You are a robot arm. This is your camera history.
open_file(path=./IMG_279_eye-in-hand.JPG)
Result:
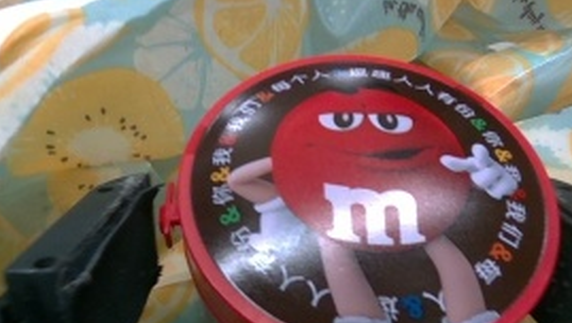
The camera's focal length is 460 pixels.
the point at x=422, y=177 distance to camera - 7.6 cm
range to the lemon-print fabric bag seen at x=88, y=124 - 12.1 cm
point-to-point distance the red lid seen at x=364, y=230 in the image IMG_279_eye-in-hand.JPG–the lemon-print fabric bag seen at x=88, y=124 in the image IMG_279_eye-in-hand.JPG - 8.4 cm
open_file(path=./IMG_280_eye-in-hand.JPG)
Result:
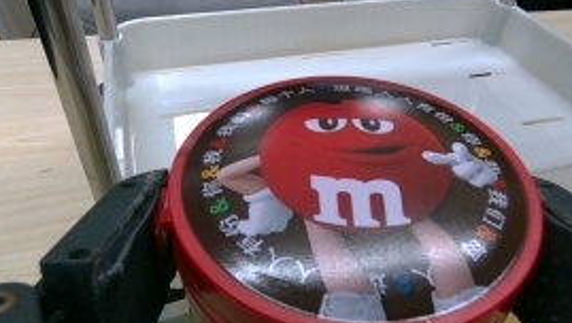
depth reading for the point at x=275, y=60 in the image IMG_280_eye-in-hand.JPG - 36.4 cm
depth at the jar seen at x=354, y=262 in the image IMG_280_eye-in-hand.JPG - 6.5 cm
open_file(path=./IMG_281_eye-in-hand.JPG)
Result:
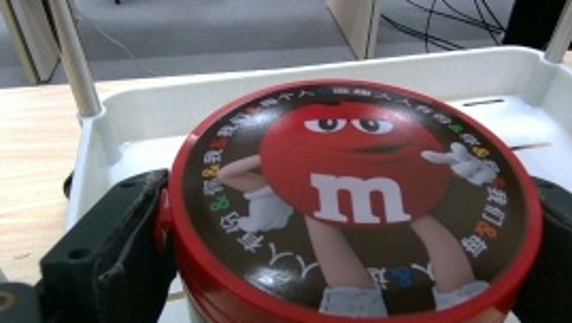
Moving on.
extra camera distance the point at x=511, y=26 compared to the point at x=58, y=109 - 101.3 cm
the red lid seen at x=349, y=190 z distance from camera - 7.5 cm
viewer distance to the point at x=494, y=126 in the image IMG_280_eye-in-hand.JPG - 31.1 cm
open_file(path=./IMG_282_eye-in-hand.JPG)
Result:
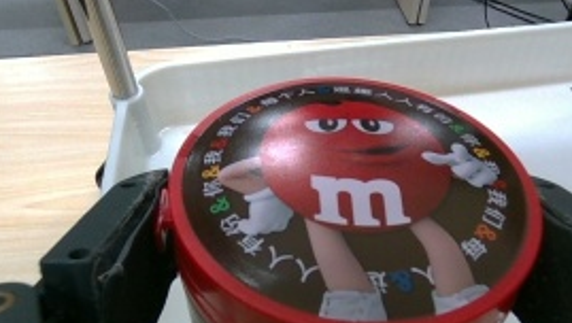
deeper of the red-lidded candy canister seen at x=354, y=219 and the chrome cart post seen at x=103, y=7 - the chrome cart post
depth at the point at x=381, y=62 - 25.5 cm
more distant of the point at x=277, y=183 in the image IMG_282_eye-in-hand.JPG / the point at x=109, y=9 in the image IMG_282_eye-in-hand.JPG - the point at x=109, y=9 in the image IMG_282_eye-in-hand.JPG
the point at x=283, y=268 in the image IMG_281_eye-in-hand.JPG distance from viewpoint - 6.4 cm
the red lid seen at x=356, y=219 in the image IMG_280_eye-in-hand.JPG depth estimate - 7.1 cm
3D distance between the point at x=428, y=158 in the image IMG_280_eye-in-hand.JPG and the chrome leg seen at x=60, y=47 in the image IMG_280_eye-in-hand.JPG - 10.8 cm
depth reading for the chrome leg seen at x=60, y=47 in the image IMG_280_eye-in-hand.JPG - 13.3 cm
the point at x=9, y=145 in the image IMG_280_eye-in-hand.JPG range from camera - 32.9 cm
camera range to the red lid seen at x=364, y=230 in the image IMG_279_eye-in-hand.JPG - 6.9 cm
